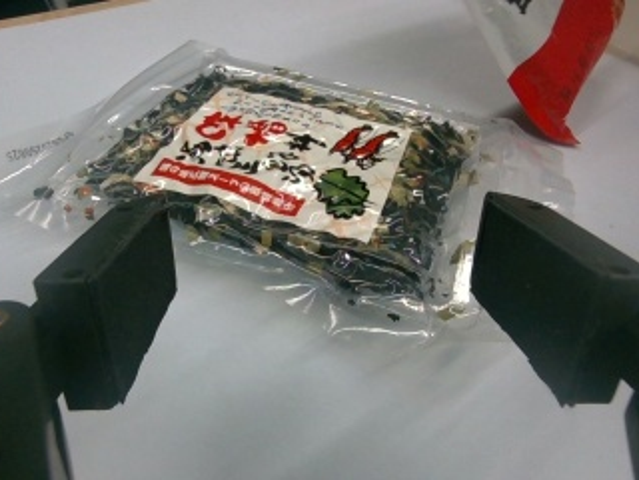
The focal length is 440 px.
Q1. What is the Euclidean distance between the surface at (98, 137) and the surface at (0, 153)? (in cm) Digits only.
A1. 5.7

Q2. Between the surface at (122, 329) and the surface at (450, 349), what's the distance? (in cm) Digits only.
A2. 13.3

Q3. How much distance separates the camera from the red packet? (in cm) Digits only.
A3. 26.0

